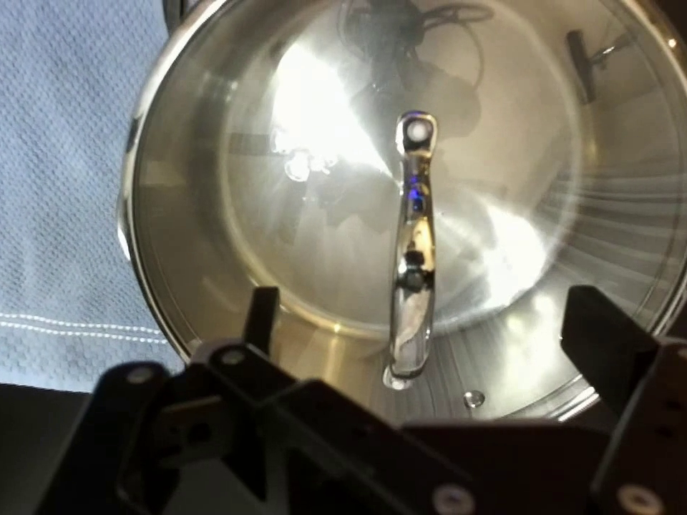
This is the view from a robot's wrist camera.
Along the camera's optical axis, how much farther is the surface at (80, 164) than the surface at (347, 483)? By about 256 millimetres.
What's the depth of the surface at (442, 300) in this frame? Depth: 358 millimetres.
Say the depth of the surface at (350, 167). I'd estimate 325 millimetres.
